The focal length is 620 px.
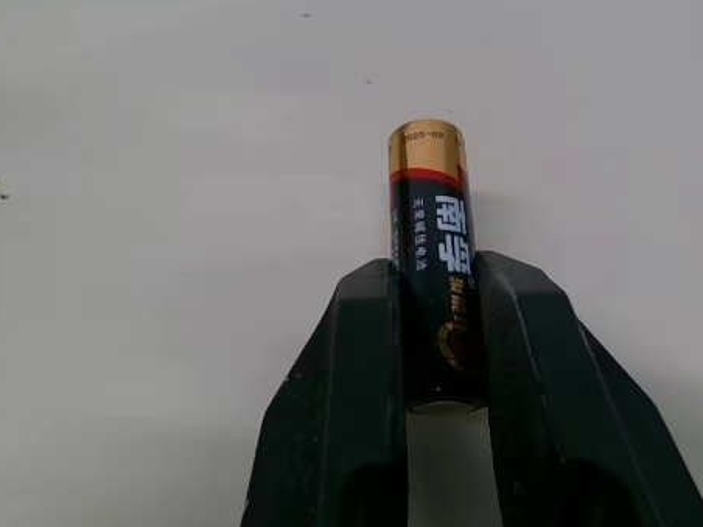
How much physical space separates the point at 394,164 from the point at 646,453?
0.065m

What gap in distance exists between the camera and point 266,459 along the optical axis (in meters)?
0.064

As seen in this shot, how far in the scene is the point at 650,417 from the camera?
6.4cm

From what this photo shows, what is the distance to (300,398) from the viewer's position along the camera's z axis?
0.069 metres

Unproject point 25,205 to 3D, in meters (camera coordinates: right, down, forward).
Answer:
(-0.069, -0.012, 0.130)

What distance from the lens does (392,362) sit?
0.222ft

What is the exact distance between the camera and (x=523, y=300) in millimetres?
74

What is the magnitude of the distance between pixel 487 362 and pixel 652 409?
0.073 ft

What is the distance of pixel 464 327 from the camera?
0.089 meters

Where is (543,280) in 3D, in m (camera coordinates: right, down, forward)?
(0.025, 0.002, 0.080)

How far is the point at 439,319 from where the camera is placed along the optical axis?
89 mm

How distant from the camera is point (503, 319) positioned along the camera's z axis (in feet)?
0.254

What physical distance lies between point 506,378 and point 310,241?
0.063m

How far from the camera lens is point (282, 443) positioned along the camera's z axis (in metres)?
0.065

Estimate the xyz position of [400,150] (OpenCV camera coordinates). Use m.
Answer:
(0.009, -0.020, 0.109)
